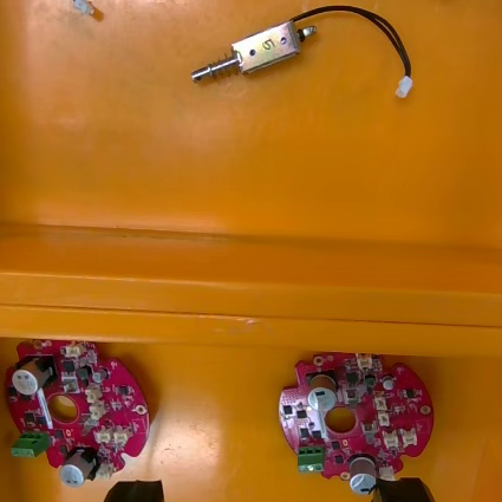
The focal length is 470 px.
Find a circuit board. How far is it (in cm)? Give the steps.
Location: (331, 411)
Endpoints: (280, 416), (432, 416)
Size in pixels = 432 - 280 = 152 px
Actual size: about 9.0 cm
Depth = focal length * actual size / size in pixels = 470 * 9.0 / 152 = 27.8 cm
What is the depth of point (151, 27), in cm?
22.0
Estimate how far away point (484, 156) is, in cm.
24.1
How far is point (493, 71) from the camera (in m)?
0.23
